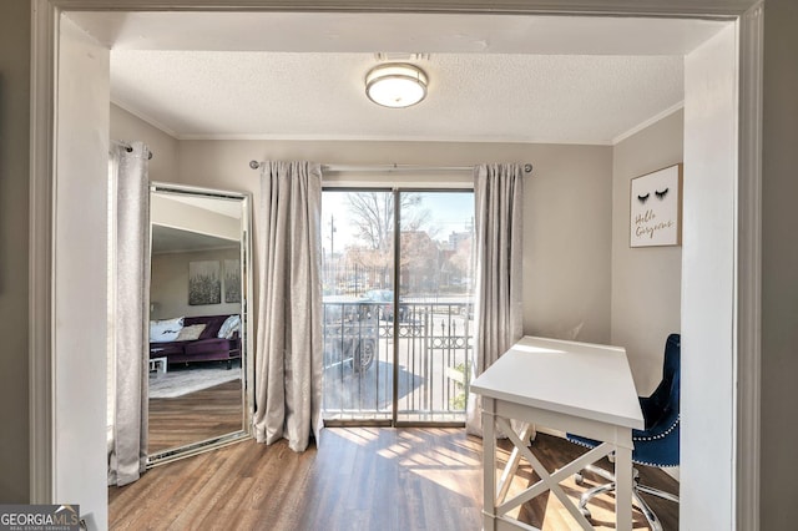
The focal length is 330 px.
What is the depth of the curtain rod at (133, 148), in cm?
199.5
